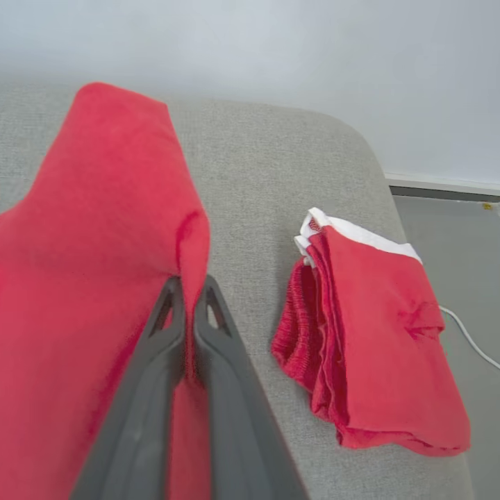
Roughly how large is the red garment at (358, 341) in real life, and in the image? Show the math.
Physical size: about 16.2 cm
Opposite edges: (327, 216), (384, 443)
Apparent size = sqrt((384 - 327)^2 + (443 - 216)^2) = 234 px
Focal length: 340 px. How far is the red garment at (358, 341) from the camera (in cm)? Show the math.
Depth = focal length * physical size / apparent size = 340 * 16.2 / 234 = 23.5 cm
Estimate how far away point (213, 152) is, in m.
0.329
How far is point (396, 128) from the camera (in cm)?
59.1
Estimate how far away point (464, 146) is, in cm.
63.4
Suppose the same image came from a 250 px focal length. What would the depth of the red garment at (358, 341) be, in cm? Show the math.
Depth = focal length * physical size / apparent size = 250 * 16.2 / 234 = 17.3 cm
